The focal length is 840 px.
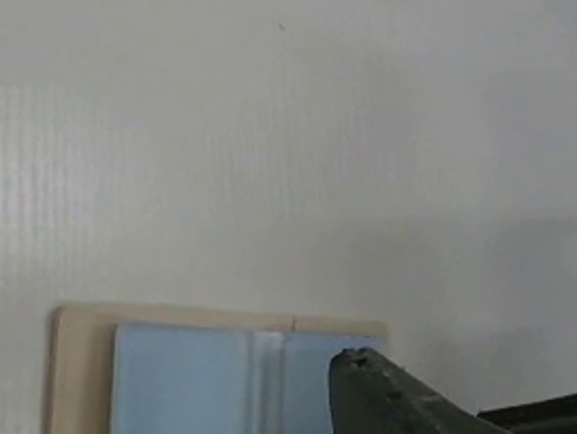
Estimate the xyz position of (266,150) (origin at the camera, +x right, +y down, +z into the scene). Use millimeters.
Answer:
(-9, -24, 315)

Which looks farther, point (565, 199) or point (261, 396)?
point (565, 199)

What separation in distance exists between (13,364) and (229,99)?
0.408ft

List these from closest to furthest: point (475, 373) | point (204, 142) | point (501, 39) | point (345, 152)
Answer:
point (204, 142), point (345, 152), point (475, 373), point (501, 39)

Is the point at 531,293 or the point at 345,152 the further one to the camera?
the point at 531,293

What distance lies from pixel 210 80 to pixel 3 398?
132 millimetres

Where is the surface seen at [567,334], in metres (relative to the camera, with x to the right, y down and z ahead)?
(0.147, 0.063, 0.466)

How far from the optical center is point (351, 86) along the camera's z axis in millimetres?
353

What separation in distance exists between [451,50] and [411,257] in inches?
4.03

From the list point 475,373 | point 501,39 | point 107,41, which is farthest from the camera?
point 501,39

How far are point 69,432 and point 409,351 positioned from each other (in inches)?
6.69

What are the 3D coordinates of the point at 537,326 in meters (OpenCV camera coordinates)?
(0.126, 0.056, 0.445)

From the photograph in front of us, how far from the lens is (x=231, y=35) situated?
0.308m

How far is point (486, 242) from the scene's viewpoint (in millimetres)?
416

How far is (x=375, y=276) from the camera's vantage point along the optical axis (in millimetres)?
355

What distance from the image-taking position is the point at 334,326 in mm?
336

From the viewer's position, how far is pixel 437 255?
1.268 feet

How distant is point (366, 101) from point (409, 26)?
48 millimetres

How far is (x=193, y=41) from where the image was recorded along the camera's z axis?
0.294m

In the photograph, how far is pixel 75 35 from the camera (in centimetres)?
26.0

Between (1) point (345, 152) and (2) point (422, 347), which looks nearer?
(1) point (345, 152)

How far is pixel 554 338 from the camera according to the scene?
17.96 inches

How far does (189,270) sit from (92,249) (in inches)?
1.53
